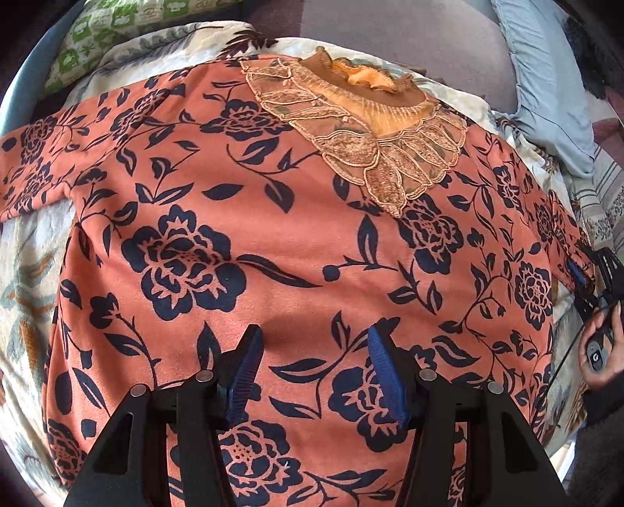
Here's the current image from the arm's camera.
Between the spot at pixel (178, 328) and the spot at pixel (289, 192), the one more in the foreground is the spot at pixel (178, 328).
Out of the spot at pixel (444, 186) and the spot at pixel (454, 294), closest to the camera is the spot at pixel (454, 294).
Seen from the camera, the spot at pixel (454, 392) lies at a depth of 63 millimetres.
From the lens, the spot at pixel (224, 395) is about 68 millimetres away.
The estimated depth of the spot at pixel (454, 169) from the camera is 215 millimetres.
